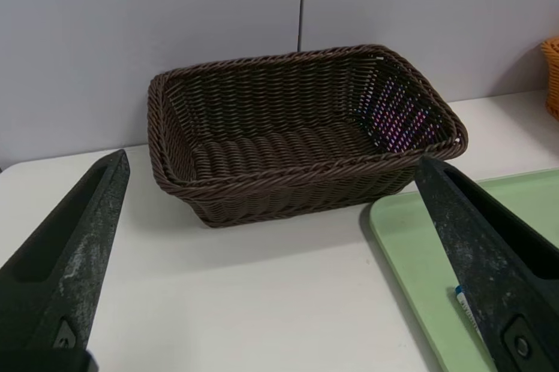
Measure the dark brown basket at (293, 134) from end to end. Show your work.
Physical span ≈ 29.6 cm
Endpoints: (150, 154), (450, 110)
Apparent span = √((450 − 150)² + (154 − 110)²) = 303 px
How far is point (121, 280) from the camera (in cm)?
37.9
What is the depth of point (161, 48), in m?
0.437
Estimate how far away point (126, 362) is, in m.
0.323
